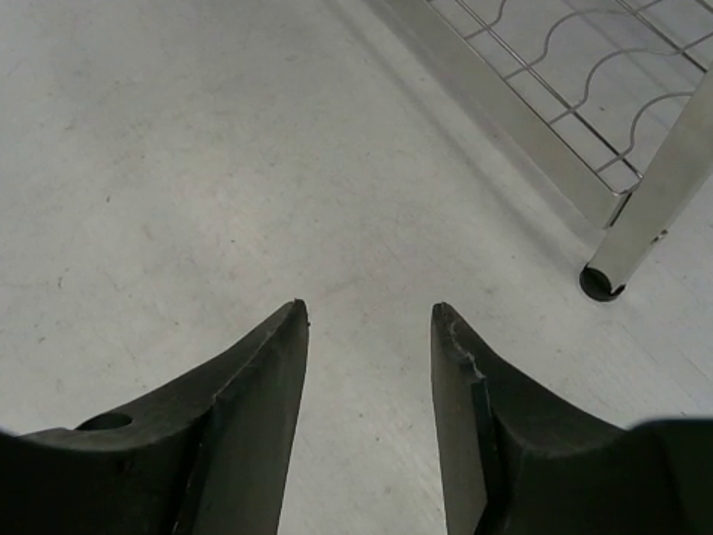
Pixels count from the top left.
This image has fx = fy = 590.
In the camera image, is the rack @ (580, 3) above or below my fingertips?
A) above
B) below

A

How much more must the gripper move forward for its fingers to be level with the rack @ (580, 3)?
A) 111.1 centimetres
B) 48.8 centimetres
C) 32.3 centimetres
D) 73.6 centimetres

C

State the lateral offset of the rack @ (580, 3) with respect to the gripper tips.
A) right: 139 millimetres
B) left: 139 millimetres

A

